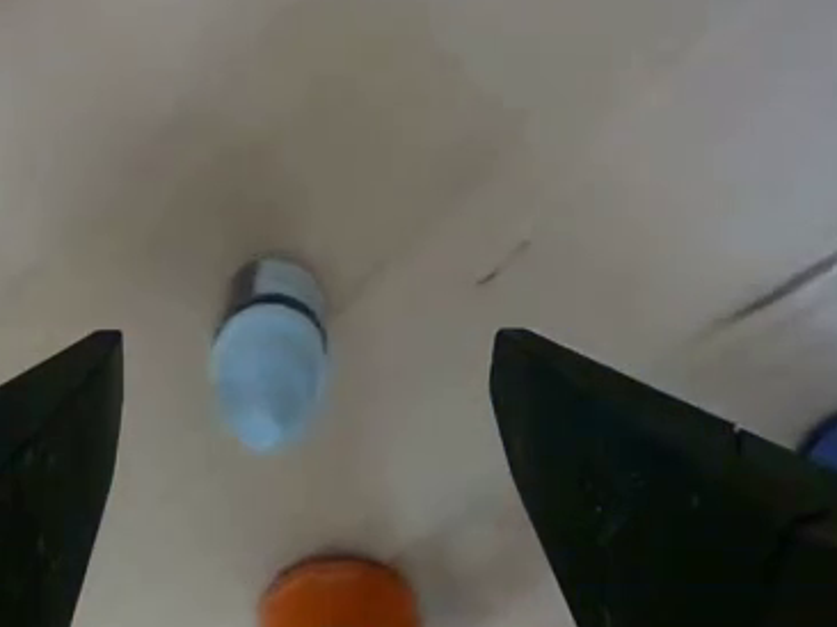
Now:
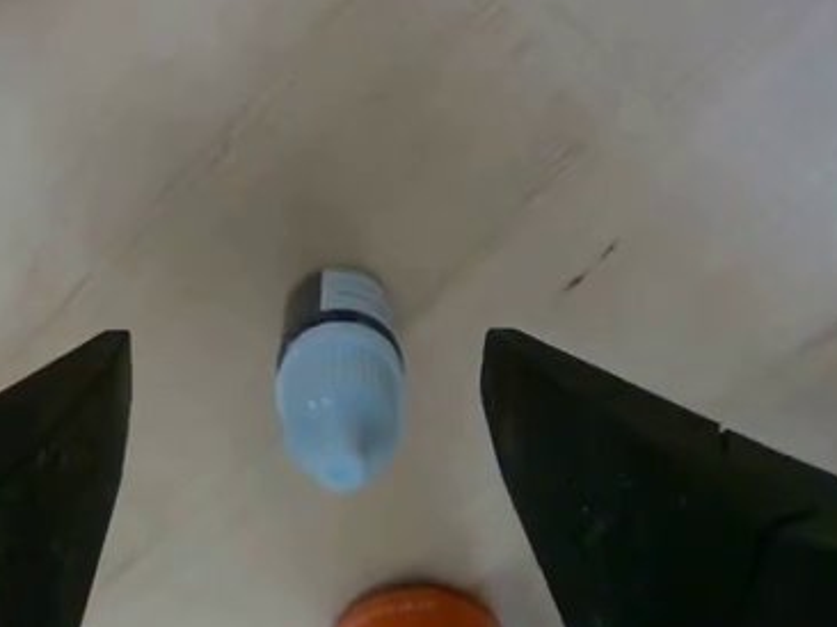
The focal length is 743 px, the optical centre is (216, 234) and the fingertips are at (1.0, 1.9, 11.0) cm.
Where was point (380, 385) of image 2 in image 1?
[307, 364]
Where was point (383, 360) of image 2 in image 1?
[309, 341]
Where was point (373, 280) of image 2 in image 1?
[305, 268]
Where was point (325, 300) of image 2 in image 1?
[259, 285]
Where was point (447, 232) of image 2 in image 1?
[374, 226]
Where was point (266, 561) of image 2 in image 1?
[200, 532]
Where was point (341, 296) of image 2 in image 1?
[274, 282]
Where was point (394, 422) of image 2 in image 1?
[317, 398]
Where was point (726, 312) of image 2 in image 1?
[624, 306]
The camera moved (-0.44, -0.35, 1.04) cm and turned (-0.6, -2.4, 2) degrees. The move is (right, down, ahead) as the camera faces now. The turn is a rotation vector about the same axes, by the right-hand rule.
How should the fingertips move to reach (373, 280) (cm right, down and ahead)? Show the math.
In image 1: (305, 268)
Lens distortion: small
With the camera's turn undone = (305, 268) rotated by (0.6, 2.4, -2) degrees = (338, 257)
Parallax in x = 338 - 373 = -35 px
Pixels from centre = 338 - 216 = 122 px
Depth = (focal length * move right - pixels from centre * move ahead) / parallax = (743 * (-0.44) - 122 * 1.04) / (-35) = (-326.92 - 126.88) / (-35) = -453.8 / (-35) = 13.0 cm
Right of the camera = (x - centre x) * depth / focal length = (373 - 216) * 13.0 / 743 = 2.7 cm
Down from the camera = (y - centre y) * depth / focal length = (280 - 234) * 13.0 / 743 = 0.8 cm
From the fingertips = (right, down, depth) - fingertips = (2.7, 0.8, 13.0) - (1.0, 1.9, 11.0) = (1.7, -1.1, 2.0) cm
Would closing now pinch that exact spot? no
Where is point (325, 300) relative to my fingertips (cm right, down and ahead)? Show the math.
In image 1: (259, 285)
Lens distortion: small
With the camera's turn undone = (259, 285) rotated by (0.6, 2.4, -2) degrees = (292, 275)
Parallax in x = 292 - 325 = -33 px
Pixels from centre = 292 - 216 = 76 px
Depth = (focal length * move right - pixels from centre * move ahead) / parallax = (743 * (-0.44) - 76 * 1.04) / (-33) = (-326.92 - 79.04) / (-33) = -405.96 / (-33) = 12.3 cm
Right of the camera = (x - centre x) * depth / focal length = (325 - 216) * 12.3 / 743 = 1.8 cm
Down from the camera = (y - centre y) * depth / focal length = (300 - 234) * 12.3 / 743 = 1.1 cm
From the fingertips = (right, down, depth) - fingertips = (1.8, 1.1, 12.3) - (1.0, 1.9, 11.0) = (0.8, -0.8, 1.3) cm
Would closing now pinch that exact spot? no
